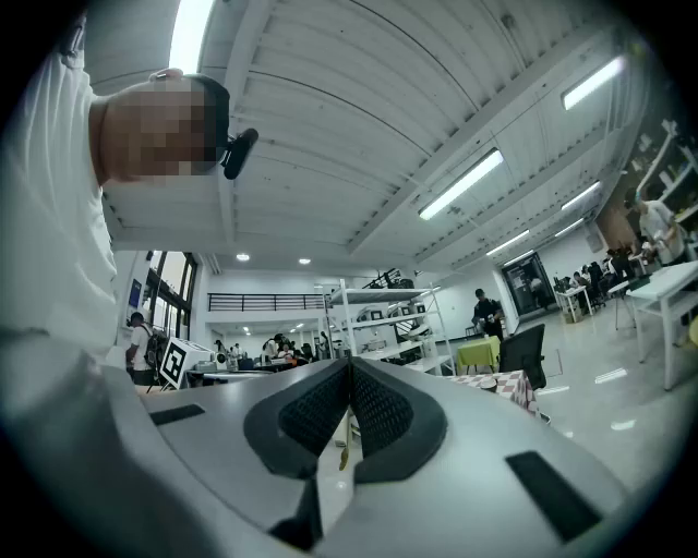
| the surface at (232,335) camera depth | 7.30 metres |
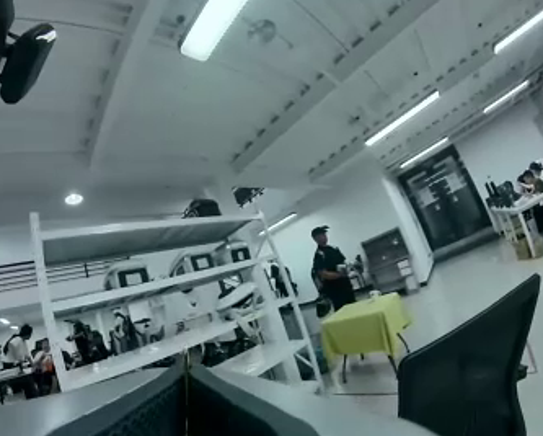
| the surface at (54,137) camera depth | 1.56 metres |
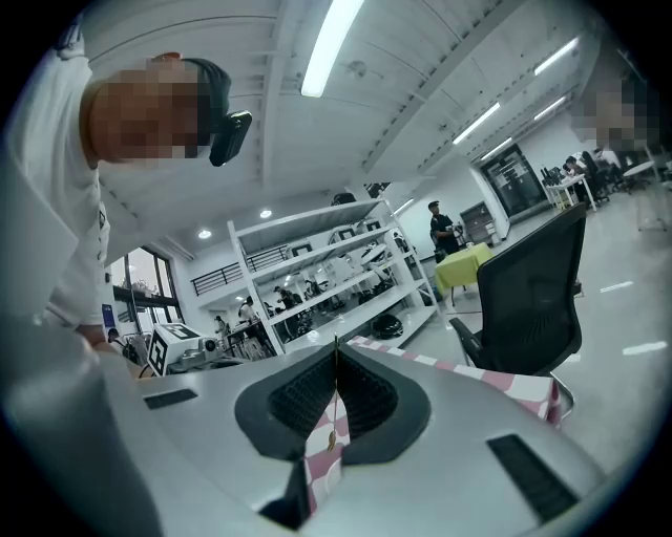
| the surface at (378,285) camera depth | 2.65 metres |
